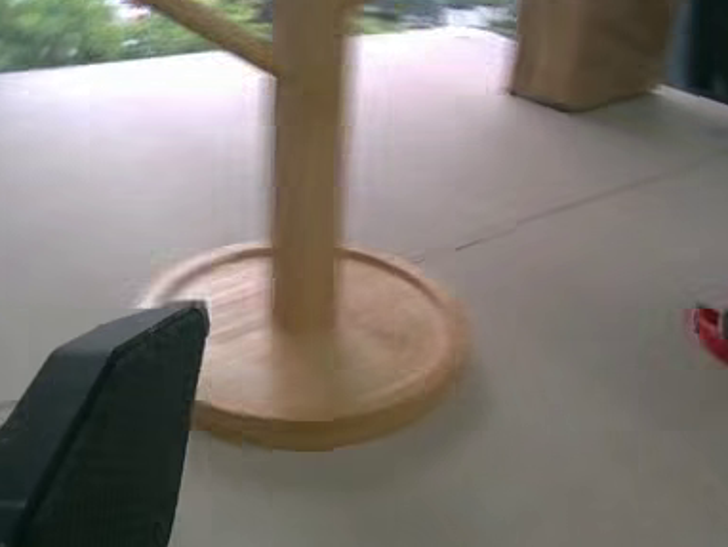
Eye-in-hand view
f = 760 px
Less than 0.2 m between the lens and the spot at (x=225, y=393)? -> no
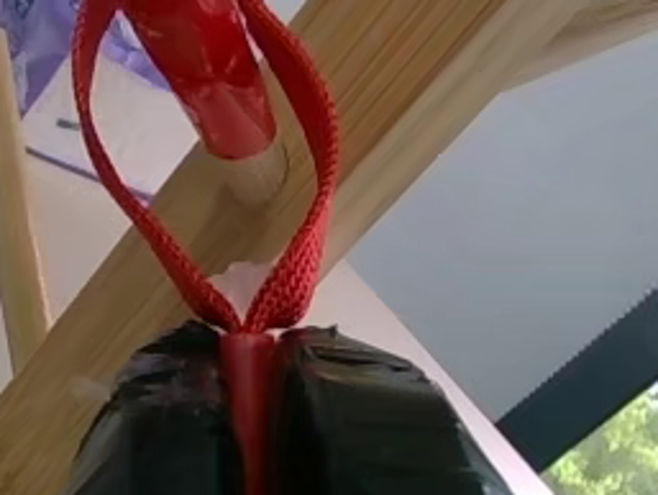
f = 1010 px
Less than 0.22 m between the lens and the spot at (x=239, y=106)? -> yes
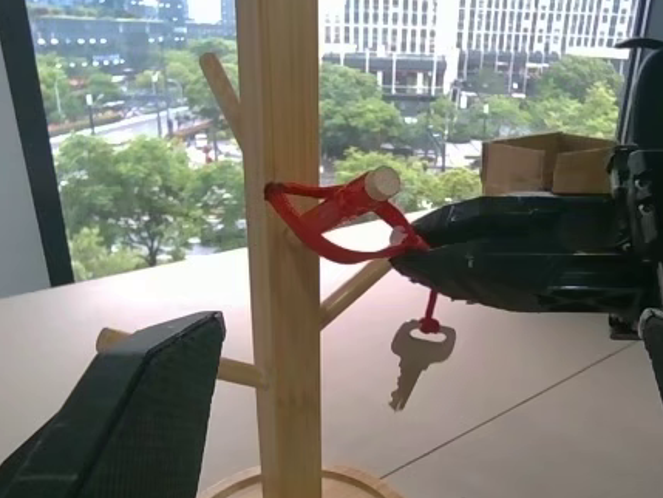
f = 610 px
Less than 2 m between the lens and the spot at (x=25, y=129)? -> yes
